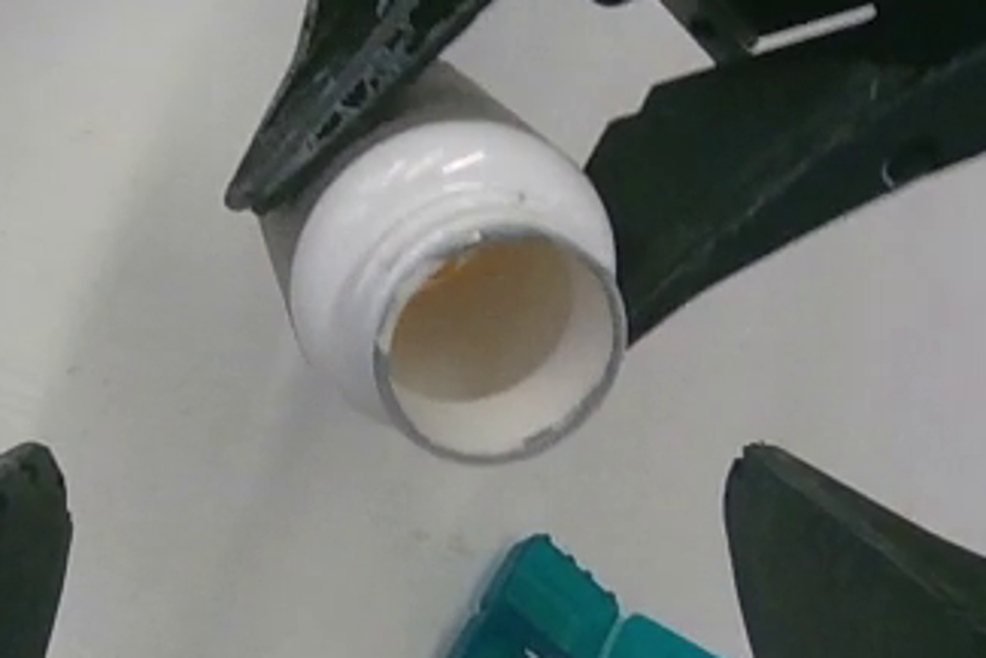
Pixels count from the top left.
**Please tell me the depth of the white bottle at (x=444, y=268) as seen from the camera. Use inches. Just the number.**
6.2

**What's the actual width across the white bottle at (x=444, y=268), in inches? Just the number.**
1.9

